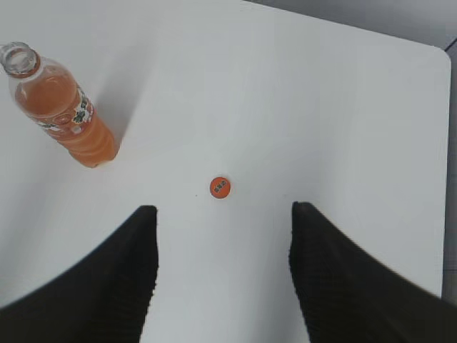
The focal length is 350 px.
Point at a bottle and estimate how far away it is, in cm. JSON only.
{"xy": [45, 89], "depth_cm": 33.2}
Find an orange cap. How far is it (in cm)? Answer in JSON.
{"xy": [219, 187], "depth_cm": 49.4}
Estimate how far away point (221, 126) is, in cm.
53.4
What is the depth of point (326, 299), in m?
0.087
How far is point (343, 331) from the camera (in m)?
0.075
